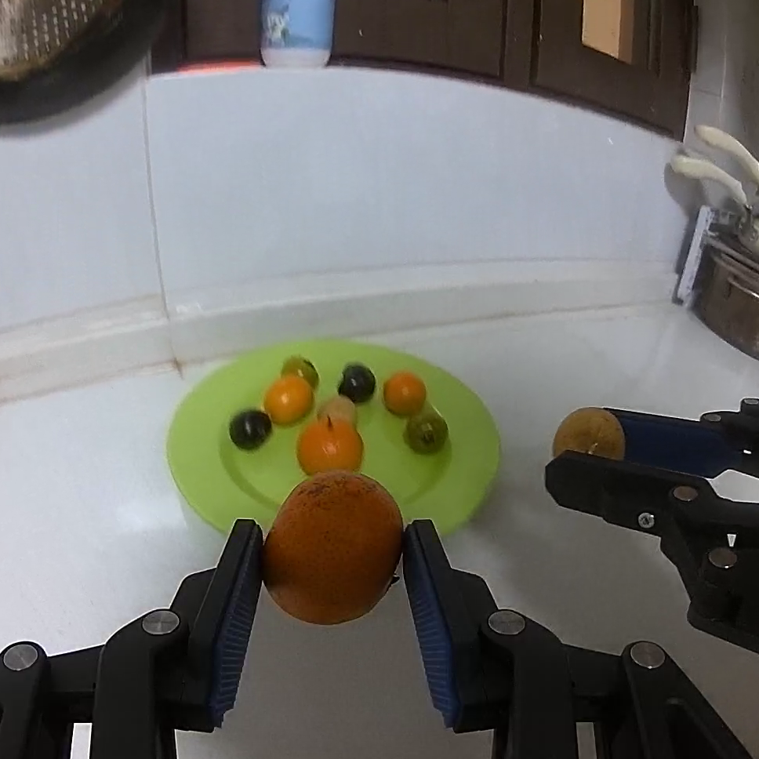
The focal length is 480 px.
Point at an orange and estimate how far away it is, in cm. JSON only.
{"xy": [335, 537], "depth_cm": 10.6}
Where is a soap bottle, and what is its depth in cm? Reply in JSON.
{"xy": [305, 24], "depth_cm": 29.1}
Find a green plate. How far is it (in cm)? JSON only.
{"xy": [226, 484], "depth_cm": 28.0}
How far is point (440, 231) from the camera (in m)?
0.44
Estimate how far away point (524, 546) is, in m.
0.26
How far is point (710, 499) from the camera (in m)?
0.10
